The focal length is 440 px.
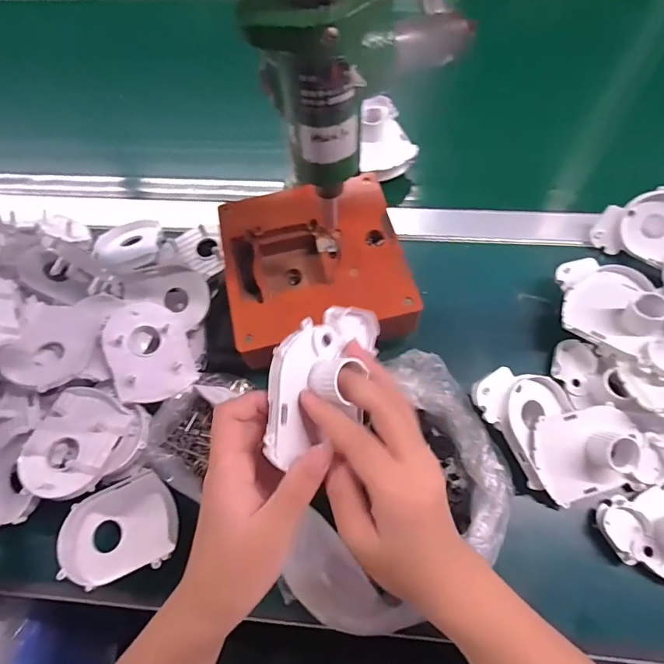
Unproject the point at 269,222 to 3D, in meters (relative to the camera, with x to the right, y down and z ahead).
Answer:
(-0.058, -0.102, 0.411)

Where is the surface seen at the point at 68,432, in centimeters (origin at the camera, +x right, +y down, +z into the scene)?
(-20.7, 7.9, 34.7)

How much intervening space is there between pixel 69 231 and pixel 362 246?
0.308 metres

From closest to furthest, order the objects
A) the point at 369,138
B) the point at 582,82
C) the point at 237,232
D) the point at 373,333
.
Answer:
the point at 373,333 → the point at 237,232 → the point at 369,138 → the point at 582,82

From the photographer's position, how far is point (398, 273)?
1.212 feet

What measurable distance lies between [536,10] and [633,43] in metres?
0.168

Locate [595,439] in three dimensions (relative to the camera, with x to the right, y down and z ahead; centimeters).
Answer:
(20.5, 8.4, 34.4)

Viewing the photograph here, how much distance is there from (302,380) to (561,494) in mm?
235

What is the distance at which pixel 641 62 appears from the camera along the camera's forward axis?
70.3 cm

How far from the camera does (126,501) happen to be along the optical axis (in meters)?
0.352

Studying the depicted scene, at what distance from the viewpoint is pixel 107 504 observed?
35.3 cm

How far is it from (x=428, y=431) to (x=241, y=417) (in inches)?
7.47

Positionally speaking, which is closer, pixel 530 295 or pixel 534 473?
pixel 534 473

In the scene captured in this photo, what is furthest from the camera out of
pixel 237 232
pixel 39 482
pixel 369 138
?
pixel 369 138

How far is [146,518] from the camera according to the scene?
0.344 meters

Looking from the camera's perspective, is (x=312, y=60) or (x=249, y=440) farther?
(x=249, y=440)

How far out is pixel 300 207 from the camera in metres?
0.418

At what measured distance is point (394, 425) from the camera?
24.0 cm

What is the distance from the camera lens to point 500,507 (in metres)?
0.334

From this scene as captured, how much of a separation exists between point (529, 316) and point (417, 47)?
260 mm

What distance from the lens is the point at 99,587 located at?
324 millimetres

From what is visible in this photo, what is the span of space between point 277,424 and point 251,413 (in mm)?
19

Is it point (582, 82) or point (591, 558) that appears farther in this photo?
point (582, 82)
